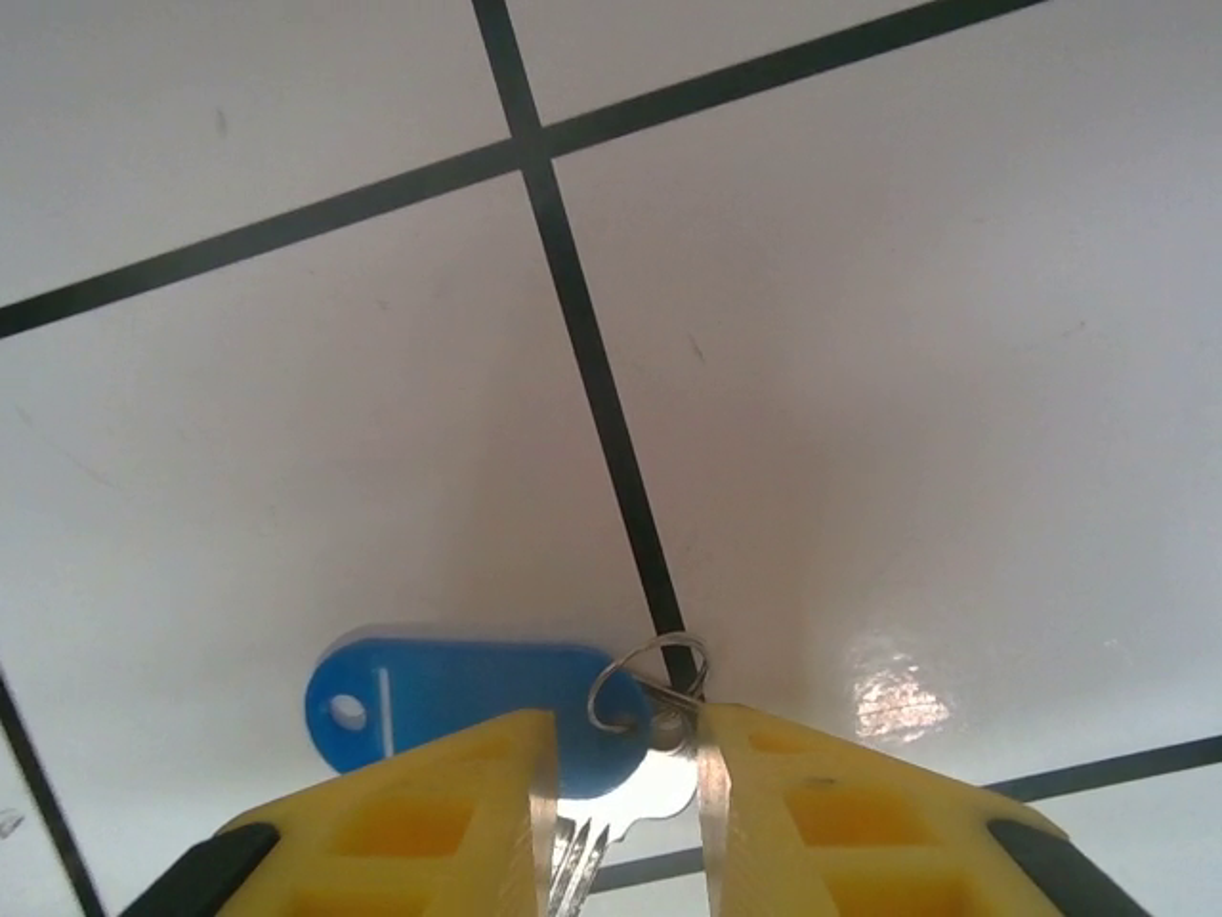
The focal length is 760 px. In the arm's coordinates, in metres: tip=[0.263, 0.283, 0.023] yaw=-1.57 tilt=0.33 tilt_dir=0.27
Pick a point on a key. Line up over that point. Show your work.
Key: pixel (659, 788)
Where the gripper would land: (633, 706)
Gap right in the image ~ 0.004 m
Gap up in the image ~ -0.013 m
Image right, in the arm's axes = (cos(yaw), sin(yaw)) = (cos(-1.57), sin(-1.57)) = (0.001, -1.000)
Image up, in the arm's axes = (-sin(yaw), cos(yaw)) = (1.000, 0.001)
Move = gap right * image right + gap up * image up = 0.004 * (0.001, -1.000) + (-0.013) * (1.000, 0.001) = (-0.013, -0.004) m
Goal = tip + move = (0.263, 0.283) + (-0.013, -0.004) = (0.250, 0.279) m
Distance to move = sqrt((-0.013)**2 + (-0.004)**2) = 0.014 m
Already lined up (within 0.02 m)? 0.014 < 0.02, so yes
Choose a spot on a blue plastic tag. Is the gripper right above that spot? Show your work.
Blue plastic tag: pixel (384, 696)
Where the gripper would land: (633, 706)
Gap right in the image ~ -0.034 m
Gap up in the image ~ 0.002 m
Image right, in the arm's axes = (cos(yaw), sin(yaw)) = (cos(-1.57), sin(-1.57)) = (0.001, -1.000)
Image up, in the arm's axes = (-sin(yaw), cos(yaw)) = (1.000, 0.001)
Move = gap right * image right + gap up * image up = -0.034 * (0.001, -1.000) + 0.002 * (1.000, 0.001) = (0.002, 0.034) m
Goal = tip + move = (0.263, 0.283) + (0.002, 0.034) = (0.265, 0.317) m
Distance to move = sqrt(0.002**2 + 0.034**2) = 0.034 m
Lined up (within 0.02 m)? 0.034 >= 0.02, so no
